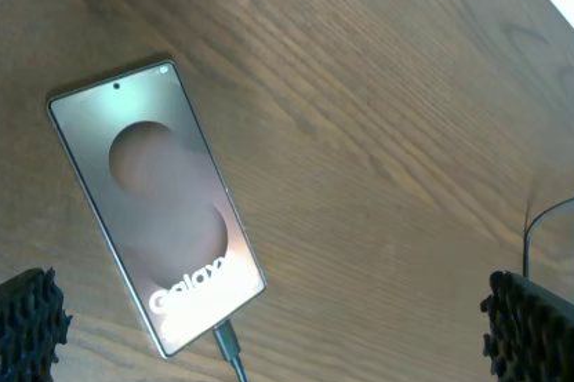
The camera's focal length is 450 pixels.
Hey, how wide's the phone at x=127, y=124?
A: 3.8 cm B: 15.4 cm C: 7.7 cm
C
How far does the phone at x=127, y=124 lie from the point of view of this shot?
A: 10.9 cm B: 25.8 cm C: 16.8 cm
B
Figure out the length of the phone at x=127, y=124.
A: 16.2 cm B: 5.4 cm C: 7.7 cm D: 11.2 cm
A
